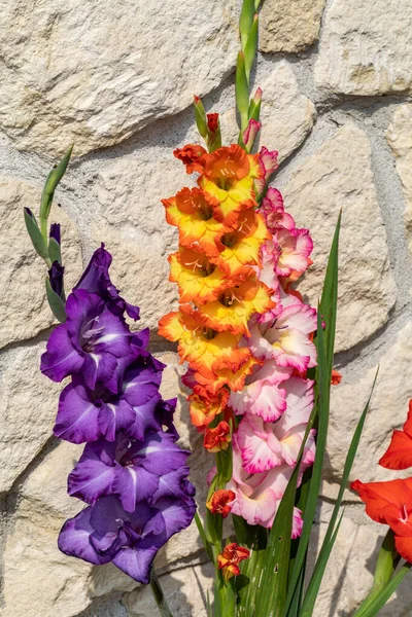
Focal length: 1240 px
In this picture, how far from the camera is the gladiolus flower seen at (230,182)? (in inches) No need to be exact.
58 inches
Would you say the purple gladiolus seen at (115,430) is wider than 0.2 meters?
nope
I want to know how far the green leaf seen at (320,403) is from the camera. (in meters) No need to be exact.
1.51 meters
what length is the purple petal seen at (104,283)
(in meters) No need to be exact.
0.09 meters
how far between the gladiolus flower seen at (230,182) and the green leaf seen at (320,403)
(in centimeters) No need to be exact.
29 centimeters
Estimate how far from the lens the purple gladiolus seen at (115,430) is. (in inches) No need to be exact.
56 inches
